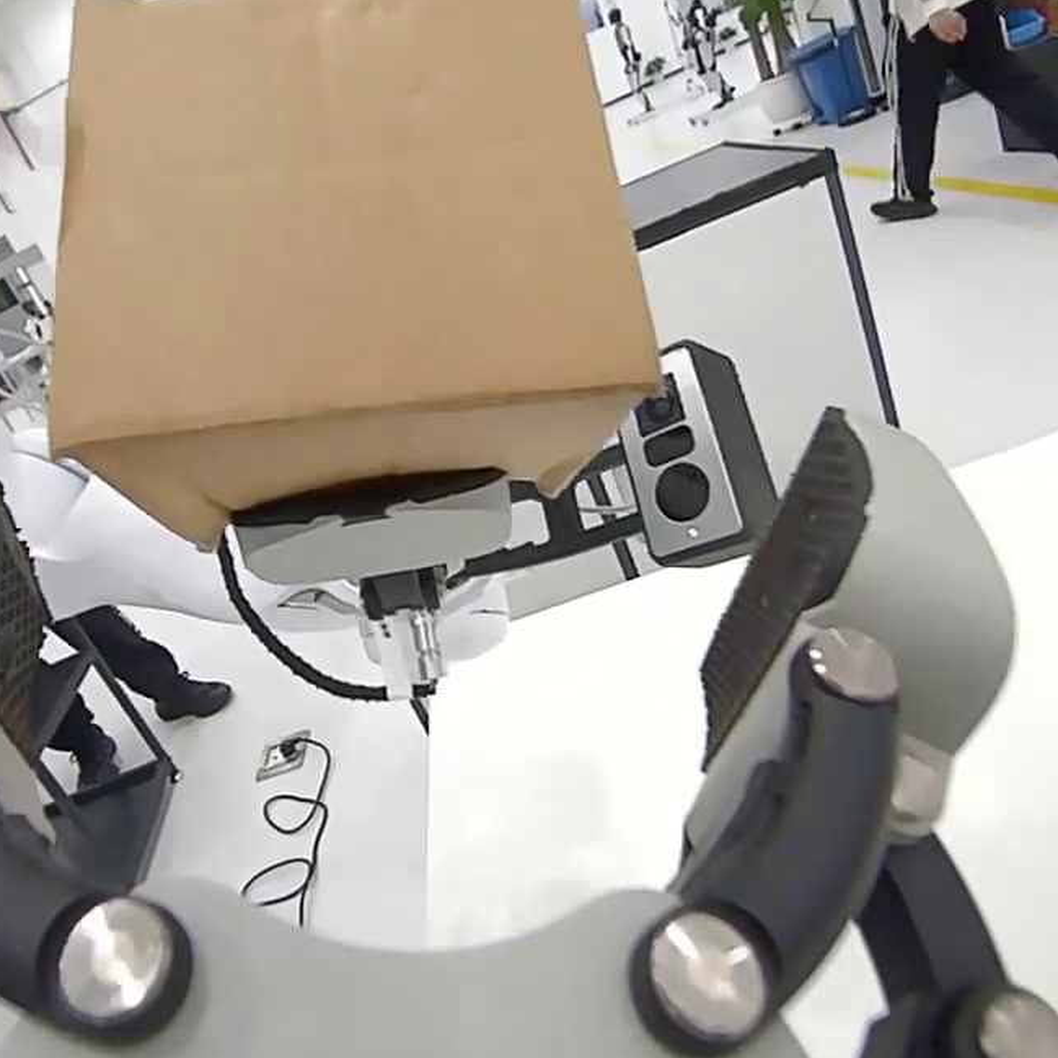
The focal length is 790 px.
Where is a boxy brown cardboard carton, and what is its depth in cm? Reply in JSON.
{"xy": [348, 245], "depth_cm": 10.3}
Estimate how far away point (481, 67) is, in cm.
11.0
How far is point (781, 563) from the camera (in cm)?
9.3
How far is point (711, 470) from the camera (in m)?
0.233
